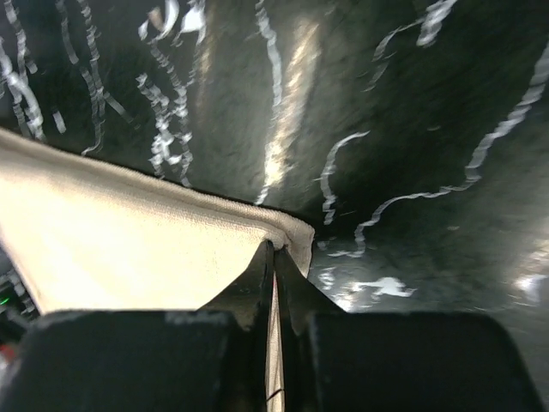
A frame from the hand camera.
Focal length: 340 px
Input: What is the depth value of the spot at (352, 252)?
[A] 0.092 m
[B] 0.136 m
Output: B
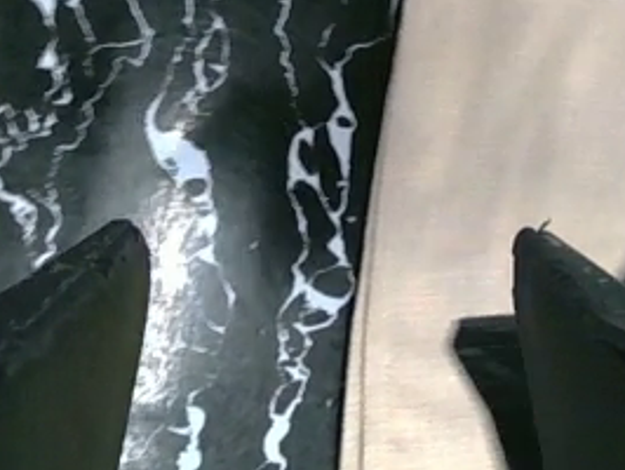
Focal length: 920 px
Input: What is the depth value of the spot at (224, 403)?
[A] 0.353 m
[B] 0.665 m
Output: A
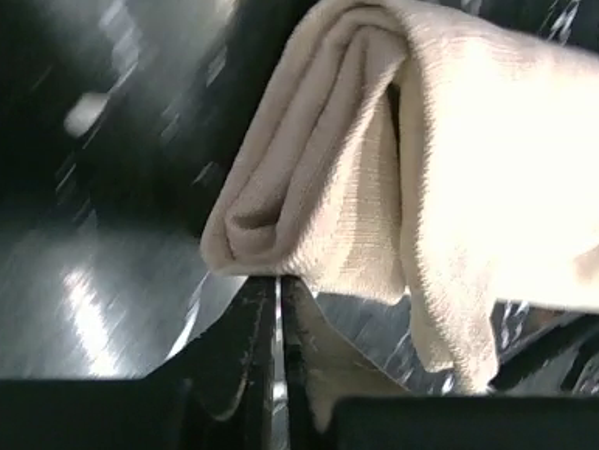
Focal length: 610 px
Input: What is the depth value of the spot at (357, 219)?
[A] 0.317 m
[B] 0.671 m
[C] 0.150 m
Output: C
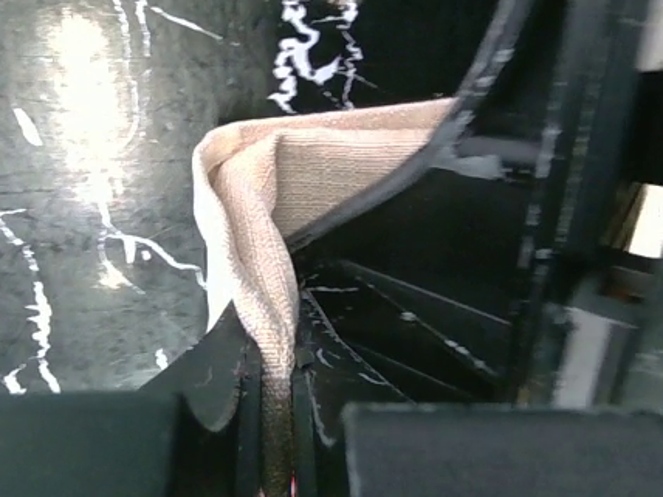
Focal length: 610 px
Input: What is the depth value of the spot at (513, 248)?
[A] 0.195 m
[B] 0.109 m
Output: B
